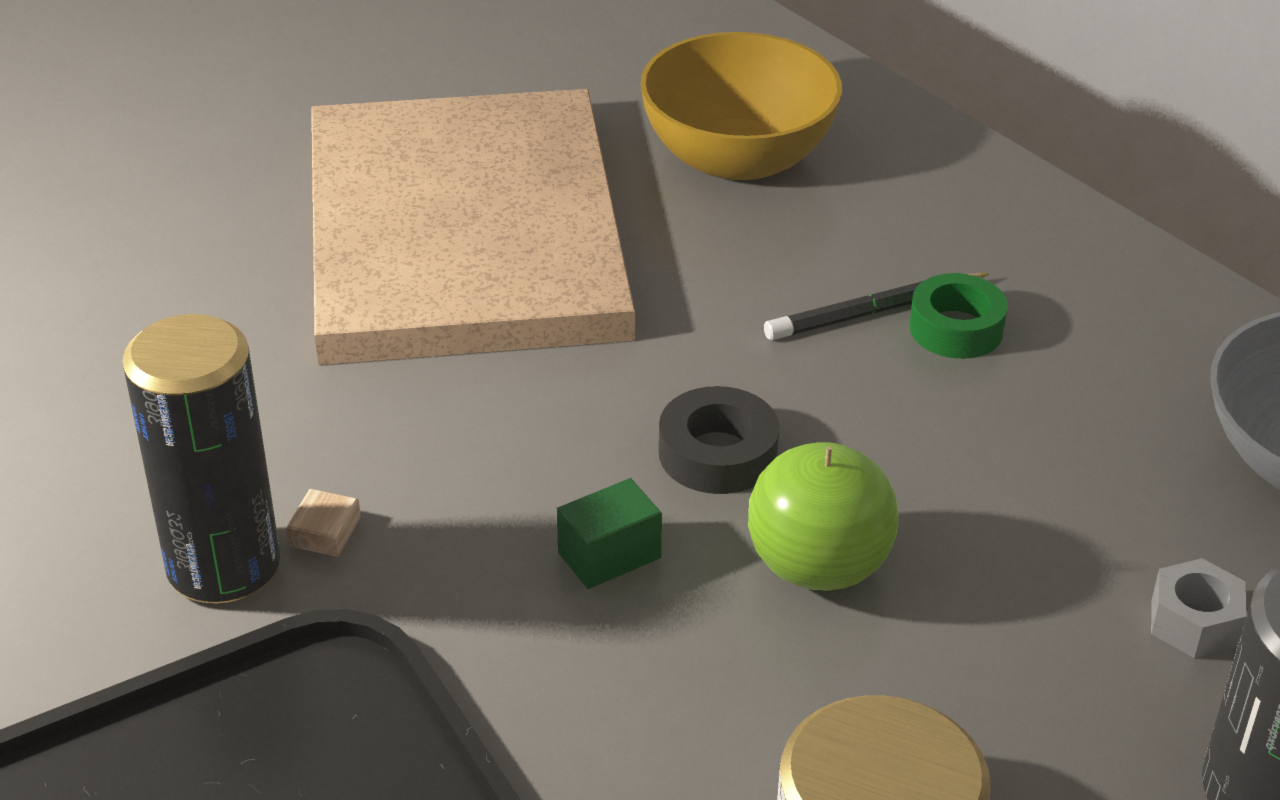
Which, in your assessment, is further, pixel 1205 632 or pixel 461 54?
pixel 461 54

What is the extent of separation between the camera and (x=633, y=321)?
3.508ft

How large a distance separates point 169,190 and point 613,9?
33.6 cm

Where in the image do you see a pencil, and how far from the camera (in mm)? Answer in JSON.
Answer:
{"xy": [842, 311], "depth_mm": 1086}

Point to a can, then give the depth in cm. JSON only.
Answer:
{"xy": [203, 456], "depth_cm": 86.7}

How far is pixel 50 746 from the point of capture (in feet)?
2.826

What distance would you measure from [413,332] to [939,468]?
281 mm

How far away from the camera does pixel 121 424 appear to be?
3.362 feet

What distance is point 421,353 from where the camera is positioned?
3.493ft

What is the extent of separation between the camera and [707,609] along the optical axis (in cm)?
92.9

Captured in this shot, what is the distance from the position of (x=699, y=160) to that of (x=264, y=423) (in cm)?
30.3

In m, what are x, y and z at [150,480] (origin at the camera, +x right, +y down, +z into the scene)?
(-0.216, 0.035, 0.889)

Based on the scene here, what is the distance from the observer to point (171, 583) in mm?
931

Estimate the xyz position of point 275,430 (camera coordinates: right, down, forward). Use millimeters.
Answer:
(-185, 15, 1022)

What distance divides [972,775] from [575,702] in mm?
179

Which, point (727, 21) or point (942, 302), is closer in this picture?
point (942, 302)

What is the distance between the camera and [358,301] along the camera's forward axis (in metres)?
1.068

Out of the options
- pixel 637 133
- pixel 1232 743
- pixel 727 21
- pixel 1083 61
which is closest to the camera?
pixel 1232 743

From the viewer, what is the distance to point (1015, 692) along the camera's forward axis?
89.2 cm
